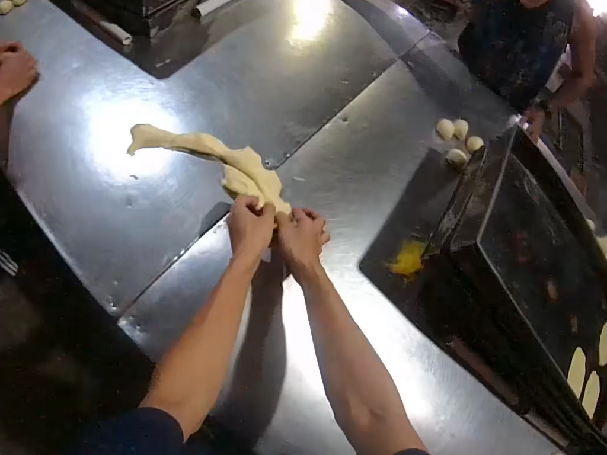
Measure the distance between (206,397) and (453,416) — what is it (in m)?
0.550

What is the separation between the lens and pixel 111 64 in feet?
2.238

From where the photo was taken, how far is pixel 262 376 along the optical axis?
1.885ft

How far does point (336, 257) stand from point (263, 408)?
0.985 feet

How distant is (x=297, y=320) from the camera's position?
0.608 metres

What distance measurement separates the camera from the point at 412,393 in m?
0.647

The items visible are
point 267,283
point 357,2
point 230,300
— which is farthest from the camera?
point 357,2

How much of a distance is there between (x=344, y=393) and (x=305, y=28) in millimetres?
861

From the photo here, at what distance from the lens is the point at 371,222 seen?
2.355ft

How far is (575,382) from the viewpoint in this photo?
66.2cm

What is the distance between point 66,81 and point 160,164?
0.325m

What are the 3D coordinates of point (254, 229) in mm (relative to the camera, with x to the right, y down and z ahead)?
(-73, 2, 539)

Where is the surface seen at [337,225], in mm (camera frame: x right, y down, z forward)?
(64, -4, 693)

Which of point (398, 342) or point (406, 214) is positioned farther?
point (406, 214)

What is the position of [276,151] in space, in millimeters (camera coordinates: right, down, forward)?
(-53, -152, 716)

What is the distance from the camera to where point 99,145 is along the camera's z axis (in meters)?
0.604

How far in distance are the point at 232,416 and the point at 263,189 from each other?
407mm

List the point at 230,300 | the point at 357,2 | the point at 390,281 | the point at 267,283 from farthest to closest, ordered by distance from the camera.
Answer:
1. the point at 357,2
2. the point at 390,281
3. the point at 267,283
4. the point at 230,300

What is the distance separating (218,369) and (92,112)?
0.561 meters

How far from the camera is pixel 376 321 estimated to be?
0.666m

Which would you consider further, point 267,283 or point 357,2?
point 357,2

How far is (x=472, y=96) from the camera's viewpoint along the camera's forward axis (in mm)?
934

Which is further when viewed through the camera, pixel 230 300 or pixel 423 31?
pixel 423 31
